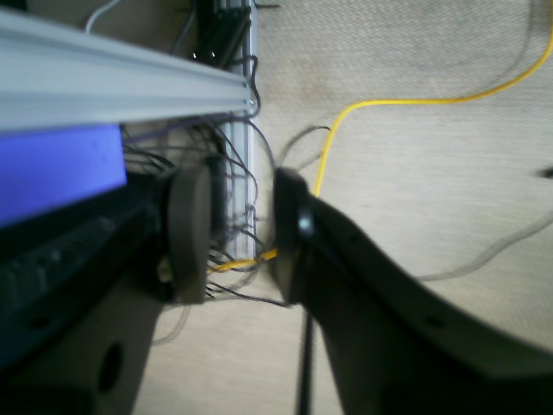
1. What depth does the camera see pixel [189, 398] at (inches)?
38.9 in
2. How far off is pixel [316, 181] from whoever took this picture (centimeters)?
71.5 cm
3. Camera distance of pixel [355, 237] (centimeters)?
8.4 cm
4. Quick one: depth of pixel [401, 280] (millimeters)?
69 mm
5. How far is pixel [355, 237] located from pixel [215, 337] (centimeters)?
90.6 cm
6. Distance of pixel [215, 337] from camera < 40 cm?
No
